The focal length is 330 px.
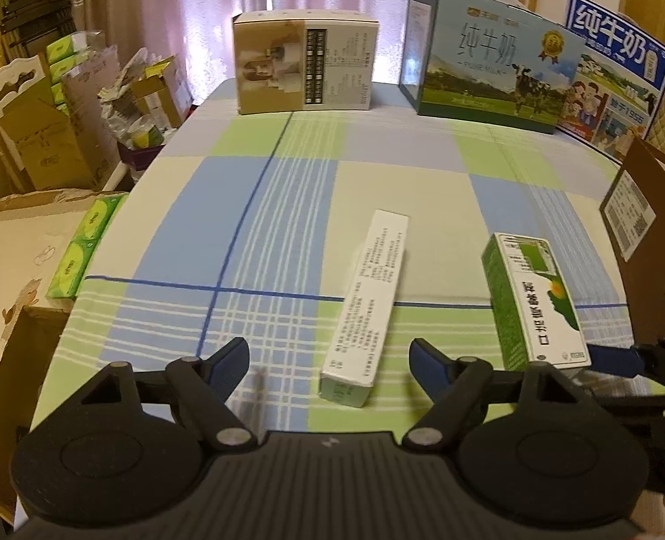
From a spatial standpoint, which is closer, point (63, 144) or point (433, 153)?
point (433, 153)

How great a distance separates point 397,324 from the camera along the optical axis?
8.41 inches

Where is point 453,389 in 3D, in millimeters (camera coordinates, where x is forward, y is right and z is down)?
(79, 32, 32)

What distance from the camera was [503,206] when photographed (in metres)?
0.302

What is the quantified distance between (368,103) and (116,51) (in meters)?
1.028

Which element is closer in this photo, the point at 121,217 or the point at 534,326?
the point at 534,326

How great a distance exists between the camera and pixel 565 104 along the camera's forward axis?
0.434 meters

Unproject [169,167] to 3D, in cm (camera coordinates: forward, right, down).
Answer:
(31.8, -18.0, -11.3)

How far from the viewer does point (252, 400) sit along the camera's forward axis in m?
0.176

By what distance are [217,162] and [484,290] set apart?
0.289 m

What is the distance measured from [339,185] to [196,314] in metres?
0.178

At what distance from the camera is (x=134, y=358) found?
7.22 inches

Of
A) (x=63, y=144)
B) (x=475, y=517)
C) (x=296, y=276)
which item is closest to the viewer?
(x=475, y=517)

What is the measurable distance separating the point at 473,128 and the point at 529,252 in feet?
0.928

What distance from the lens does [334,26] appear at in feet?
1.052

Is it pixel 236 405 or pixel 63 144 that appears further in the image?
pixel 63 144

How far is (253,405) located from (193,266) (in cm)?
11.9

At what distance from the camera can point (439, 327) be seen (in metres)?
0.212

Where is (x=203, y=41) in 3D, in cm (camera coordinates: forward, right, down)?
(107.3, -55.6, -97.9)

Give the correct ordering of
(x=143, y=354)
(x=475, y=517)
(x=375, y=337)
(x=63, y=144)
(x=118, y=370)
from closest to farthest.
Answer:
1. (x=475, y=517)
2. (x=118, y=370)
3. (x=375, y=337)
4. (x=143, y=354)
5. (x=63, y=144)

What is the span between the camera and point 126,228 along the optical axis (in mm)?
257

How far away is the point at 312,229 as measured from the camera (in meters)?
0.265

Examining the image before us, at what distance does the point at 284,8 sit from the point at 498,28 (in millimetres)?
1067
